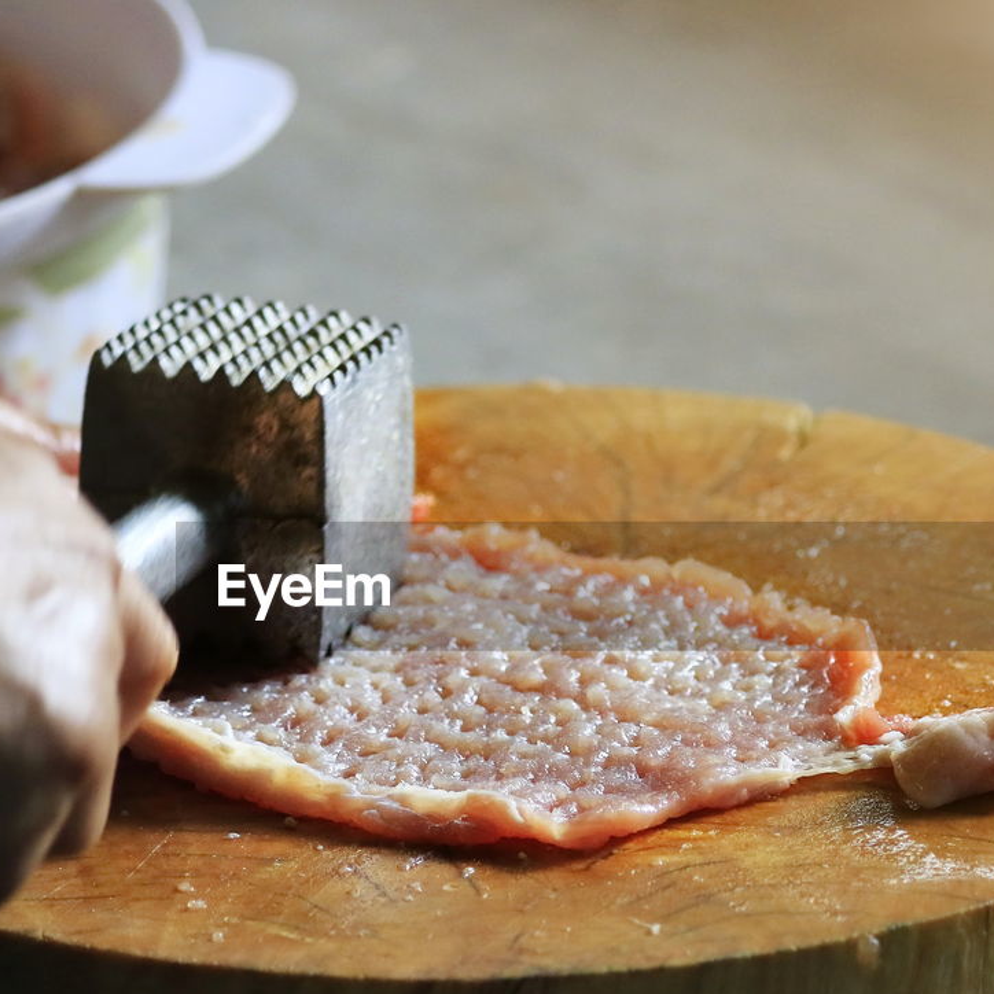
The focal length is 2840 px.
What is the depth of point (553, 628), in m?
0.569
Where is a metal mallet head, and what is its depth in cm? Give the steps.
Position in the image: (251, 461)
Endpoints: (192, 299), (326, 651)
Apparent size = √((326 − 192)² + (651 − 299)²) = 377 px
True size ≈ 7.2 cm
Distance from the camera = focal length × true size ÷ apparent size = 2840 × 7.2 ÷ 377 = 54.2 cm
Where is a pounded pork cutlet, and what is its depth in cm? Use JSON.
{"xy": [575, 702], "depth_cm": 54.3}
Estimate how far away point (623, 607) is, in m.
0.574
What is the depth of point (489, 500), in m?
0.625
